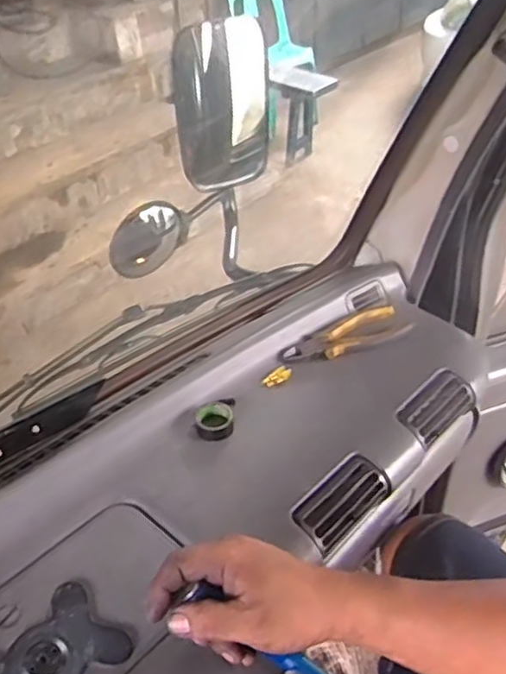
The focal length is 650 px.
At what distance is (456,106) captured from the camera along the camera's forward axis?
722 mm

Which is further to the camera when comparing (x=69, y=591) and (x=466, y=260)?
(x=466, y=260)

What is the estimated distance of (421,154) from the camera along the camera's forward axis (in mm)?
792

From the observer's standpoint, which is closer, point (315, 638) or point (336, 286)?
point (315, 638)

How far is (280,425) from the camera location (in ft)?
2.316

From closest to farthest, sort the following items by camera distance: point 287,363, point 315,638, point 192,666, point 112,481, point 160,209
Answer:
point 315,638 < point 192,666 < point 112,481 < point 287,363 < point 160,209

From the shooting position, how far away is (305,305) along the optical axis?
831 millimetres

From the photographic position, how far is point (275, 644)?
1.436ft

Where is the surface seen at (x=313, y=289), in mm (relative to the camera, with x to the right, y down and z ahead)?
(79, -61, 857)

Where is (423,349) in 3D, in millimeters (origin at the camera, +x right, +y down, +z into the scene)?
(201, 16, 772)

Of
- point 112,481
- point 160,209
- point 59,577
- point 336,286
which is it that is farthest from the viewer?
point 160,209

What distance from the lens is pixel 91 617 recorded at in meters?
0.519

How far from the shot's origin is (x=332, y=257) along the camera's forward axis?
0.943 meters

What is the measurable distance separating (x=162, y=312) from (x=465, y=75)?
0.429m

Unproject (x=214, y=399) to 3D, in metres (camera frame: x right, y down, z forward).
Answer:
(-0.042, 0.069, 0.712)

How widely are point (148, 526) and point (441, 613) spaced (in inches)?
10.77

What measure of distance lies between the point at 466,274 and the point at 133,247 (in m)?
0.531

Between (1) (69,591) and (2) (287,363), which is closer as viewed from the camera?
(1) (69,591)

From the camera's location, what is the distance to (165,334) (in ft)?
2.677

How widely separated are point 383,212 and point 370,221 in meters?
0.026

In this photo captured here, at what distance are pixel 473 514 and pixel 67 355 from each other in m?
1.093

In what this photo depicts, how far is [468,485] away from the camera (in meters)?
1.514

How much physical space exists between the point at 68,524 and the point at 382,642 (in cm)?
31.0
